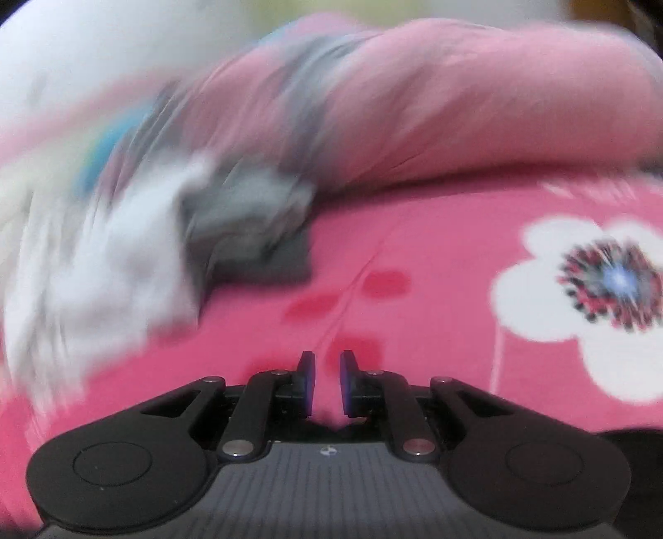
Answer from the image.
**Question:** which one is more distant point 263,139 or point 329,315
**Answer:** That's point 263,139.

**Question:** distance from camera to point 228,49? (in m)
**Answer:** Depth: 1.383 meters.

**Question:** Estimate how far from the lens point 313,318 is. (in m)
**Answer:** Point 313,318 sits about 0.283 meters away.

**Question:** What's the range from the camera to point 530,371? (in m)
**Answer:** It's roughly 0.172 meters from the lens.

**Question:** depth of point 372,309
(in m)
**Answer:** Roughly 0.273 meters from the viewpoint.

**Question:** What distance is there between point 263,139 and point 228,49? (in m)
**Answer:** Just about 1.645 meters.

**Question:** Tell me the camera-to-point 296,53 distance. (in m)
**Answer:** It's roughly 0.348 meters from the lens.

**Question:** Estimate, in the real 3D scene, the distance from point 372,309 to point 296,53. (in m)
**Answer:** I'd say 0.367 meters.

